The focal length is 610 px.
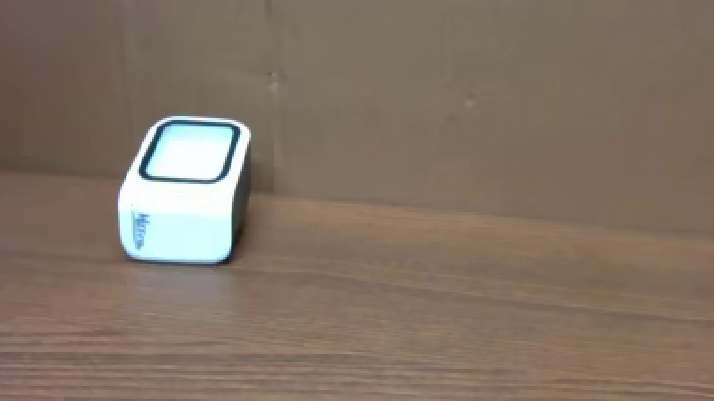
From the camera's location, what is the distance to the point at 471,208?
0.64 meters

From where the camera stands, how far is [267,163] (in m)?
0.65

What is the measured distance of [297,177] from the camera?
65.4 cm

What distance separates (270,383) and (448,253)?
225mm

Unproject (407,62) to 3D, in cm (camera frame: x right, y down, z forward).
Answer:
(5.0, -13.2, 59.2)

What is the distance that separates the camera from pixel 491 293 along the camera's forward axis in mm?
485

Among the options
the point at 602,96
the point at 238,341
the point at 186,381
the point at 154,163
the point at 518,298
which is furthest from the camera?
the point at 602,96

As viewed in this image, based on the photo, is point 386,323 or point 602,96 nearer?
point 386,323

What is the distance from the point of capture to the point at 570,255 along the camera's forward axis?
55.5cm

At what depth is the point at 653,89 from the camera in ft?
1.85

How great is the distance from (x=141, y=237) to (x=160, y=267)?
28mm

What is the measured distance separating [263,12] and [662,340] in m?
0.45

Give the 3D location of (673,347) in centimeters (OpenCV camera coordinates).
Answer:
(23.4, 10.9, 42.2)

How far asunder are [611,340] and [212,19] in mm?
461

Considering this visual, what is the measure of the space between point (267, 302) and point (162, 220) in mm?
111

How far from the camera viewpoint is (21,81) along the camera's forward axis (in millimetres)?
660

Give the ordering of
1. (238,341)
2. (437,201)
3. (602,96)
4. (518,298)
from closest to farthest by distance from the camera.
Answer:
(238,341) → (518,298) → (602,96) → (437,201)

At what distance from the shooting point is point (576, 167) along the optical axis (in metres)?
0.60

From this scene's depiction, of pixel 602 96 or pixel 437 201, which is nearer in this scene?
pixel 602 96

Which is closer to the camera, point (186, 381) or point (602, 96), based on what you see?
point (186, 381)

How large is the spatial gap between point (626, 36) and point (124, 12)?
1.565 ft

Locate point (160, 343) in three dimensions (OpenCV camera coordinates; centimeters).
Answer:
(-13.0, 9.6, 41.5)

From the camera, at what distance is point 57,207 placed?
609mm
